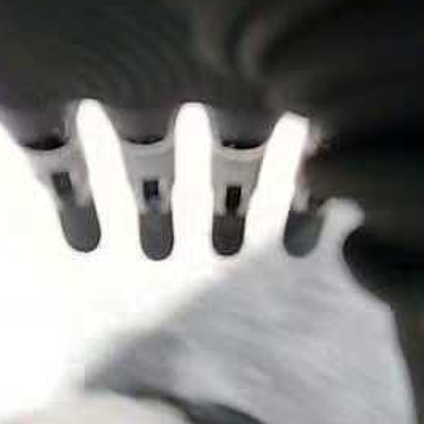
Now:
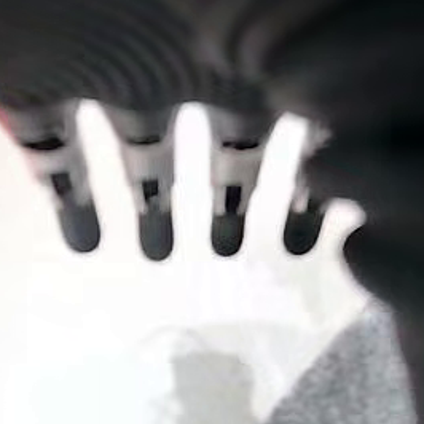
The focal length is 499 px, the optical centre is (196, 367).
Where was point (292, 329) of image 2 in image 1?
[178, 282]
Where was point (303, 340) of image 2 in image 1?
[186, 295]
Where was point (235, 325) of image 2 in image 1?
[127, 267]
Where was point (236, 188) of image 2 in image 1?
on the gripper
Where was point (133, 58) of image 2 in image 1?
on the gripper
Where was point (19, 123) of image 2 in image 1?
on the gripper
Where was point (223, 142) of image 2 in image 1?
on the gripper
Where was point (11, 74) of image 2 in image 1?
on the gripper
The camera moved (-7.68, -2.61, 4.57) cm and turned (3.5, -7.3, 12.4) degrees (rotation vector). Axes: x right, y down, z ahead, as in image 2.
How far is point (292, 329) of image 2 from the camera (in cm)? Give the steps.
In image 1: (178, 282)
Lens distortion: small
Corrected for the turn = (178, 282) rotated by (-3.5, 7.3, -12.4) degrees = (227, 312)
Parallax in x = 227 − 292 = -65 px
Pixels from centre = 227 − 196 = 31 px
Depth = (focal length × move right − pixels from centre × move ahead) / parallax = (499 × (-7.68) − 31 × 4.57) / (-65) = (-3832.32 − 141.67) / (-65) = -3973.99 / (-65) = 61.1 cm
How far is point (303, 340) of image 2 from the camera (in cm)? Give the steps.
In image 1: (186, 295)
Lens distortion: small
Corrected for the turn = (186, 295) rotated by (-3.5, 7.3, -12.4) degrees = (237, 322)
Parallax in x = 237 − 303 = -66 px
Pixels from centre = 237 − 196 = 41 px
Depth = (focal length × move right − pixels from centre × move ahead) / parallax = (499 × (-7.68) − 41 × 4.57) / (-66) = (-3832.32 − 187.37) / (-66) = -4019.69 / (-66) = 60.9 cm
